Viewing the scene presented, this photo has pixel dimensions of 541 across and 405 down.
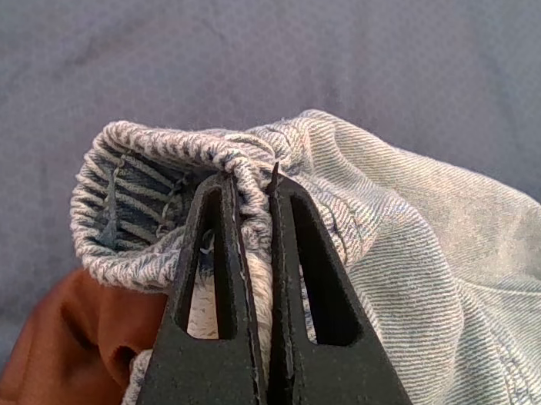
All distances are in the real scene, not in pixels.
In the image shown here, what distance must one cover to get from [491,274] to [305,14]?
0.504 feet

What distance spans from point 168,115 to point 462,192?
0.420ft

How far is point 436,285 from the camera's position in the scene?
16.1 centimetres

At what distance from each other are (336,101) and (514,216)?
97 millimetres

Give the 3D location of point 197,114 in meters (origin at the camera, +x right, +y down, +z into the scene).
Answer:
(-0.034, -0.040, 0.227)

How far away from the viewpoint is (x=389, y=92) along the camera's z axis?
0.911ft

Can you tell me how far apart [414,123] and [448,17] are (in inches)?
3.08

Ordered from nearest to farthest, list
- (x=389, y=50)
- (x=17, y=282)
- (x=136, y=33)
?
(x=17, y=282) → (x=136, y=33) → (x=389, y=50)

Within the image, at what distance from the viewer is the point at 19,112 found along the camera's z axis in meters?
0.195

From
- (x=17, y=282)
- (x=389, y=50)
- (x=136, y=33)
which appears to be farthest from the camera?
(x=389, y=50)

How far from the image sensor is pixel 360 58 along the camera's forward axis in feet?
0.898

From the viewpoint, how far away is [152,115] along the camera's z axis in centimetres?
21.8

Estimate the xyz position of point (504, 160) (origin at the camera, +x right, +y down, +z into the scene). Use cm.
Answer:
(13.2, -2.4, 30.5)

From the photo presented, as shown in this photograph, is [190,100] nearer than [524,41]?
Yes

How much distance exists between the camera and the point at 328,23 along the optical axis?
26.9 cm

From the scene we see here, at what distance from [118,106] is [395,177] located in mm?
118

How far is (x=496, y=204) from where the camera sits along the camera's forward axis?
0.744 feet

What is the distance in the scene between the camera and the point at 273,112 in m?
0.244

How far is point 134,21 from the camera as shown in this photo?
225mm

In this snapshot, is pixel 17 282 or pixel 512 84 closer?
pixel 17 282

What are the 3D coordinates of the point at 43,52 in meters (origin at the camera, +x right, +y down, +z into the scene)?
(-0.097, -0.064, 0.204)

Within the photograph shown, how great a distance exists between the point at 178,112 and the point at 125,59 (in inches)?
1.32
